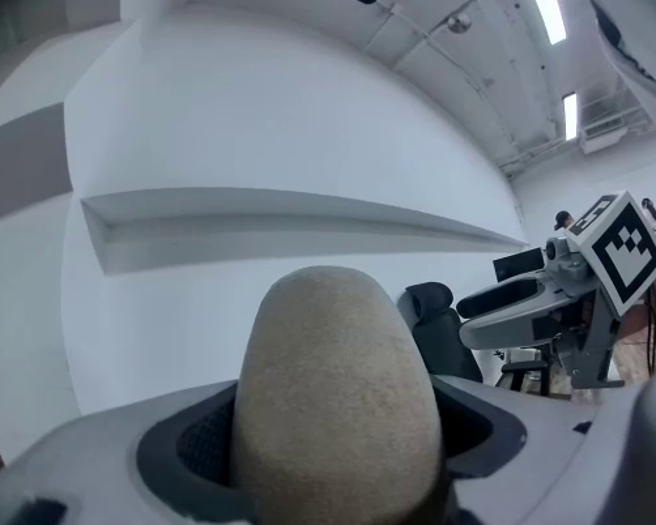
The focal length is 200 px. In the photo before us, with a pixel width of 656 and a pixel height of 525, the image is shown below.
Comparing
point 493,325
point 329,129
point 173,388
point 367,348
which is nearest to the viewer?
point 367,348

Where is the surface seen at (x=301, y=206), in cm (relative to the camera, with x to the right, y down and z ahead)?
(-9.2, -19.0, 66.7)

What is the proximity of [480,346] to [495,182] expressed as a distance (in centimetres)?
347.0

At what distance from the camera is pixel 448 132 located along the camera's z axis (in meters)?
1.671

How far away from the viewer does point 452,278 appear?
3.880ft

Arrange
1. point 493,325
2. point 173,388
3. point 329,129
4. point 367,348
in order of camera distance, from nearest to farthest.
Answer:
point 367,348 < point 493,325 < point 173,388 < point 329,129

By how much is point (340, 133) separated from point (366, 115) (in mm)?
328

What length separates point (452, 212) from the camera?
108.3cm

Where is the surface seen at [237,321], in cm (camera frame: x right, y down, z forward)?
(-27.2, 17.2, 54.4)

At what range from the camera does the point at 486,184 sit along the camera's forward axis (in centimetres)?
187.2

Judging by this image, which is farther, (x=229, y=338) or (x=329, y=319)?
(x=229, y=338)

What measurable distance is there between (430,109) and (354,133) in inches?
62.98

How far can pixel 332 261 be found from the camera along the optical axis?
75.9 cm

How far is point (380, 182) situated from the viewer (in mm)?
779

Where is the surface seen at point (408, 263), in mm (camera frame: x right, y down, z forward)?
(418, -1, 981)

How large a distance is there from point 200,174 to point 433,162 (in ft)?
4.312

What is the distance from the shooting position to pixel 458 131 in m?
1.950

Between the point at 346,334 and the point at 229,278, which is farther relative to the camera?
the point at 229,278

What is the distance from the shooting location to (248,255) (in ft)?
2.020

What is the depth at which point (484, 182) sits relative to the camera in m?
1.819

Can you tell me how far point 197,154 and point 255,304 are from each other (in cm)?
45.8

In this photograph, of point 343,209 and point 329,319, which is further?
point 343,209

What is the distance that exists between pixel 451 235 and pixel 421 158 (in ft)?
2.022
